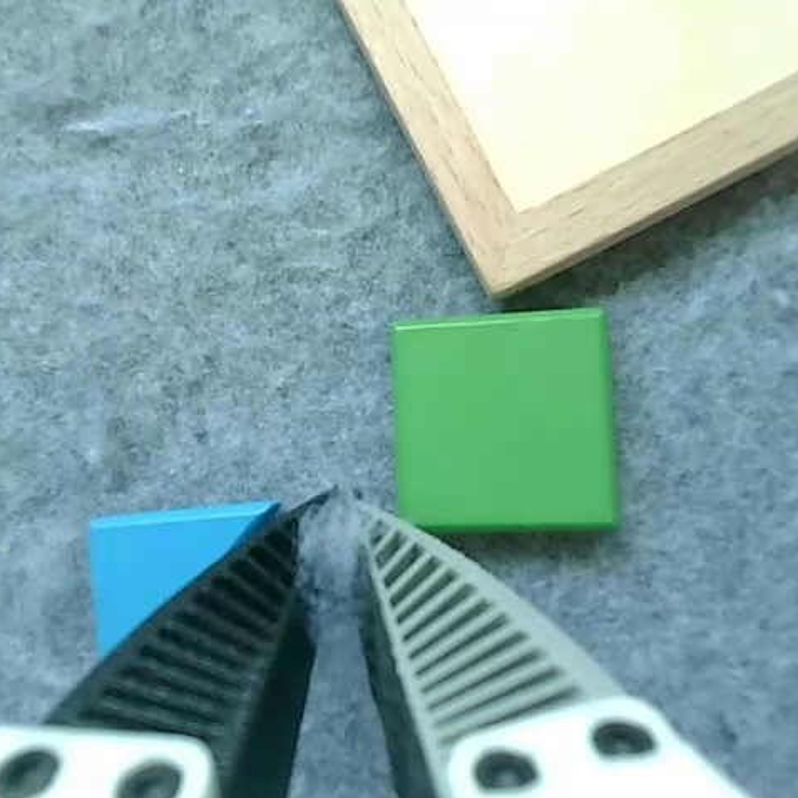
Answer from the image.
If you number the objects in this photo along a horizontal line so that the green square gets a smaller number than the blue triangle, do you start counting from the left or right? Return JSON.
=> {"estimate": "right"}
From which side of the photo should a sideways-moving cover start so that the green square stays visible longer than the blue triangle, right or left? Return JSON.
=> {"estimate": "left"}
